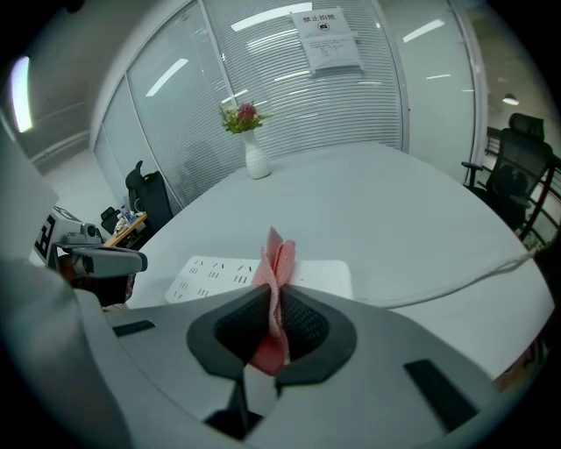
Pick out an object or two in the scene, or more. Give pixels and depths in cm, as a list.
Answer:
- white vase [256, 163]: 51.9 cm

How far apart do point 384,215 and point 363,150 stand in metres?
0.544

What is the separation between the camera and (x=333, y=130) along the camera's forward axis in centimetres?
73.5

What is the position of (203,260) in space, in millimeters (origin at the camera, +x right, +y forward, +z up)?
(-113, 182, -61)

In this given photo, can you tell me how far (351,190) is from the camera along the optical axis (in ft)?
0.911

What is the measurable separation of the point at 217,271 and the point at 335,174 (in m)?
0.392

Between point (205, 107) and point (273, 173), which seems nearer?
point (273, 173)

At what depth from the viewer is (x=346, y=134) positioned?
727 millimetres

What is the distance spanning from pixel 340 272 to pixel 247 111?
55.5cm

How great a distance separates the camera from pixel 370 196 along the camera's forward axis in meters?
0.240

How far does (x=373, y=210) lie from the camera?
0.677 feet

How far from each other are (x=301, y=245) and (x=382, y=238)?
0.385 ft

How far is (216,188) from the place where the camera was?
66.4cm

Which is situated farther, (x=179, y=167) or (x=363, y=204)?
(x=179, y=167)

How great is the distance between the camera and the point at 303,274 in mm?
123

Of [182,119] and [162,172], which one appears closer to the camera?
[182,119]

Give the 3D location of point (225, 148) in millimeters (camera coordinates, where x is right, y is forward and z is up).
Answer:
(-426, 969, 585)

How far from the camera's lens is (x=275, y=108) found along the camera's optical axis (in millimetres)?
730
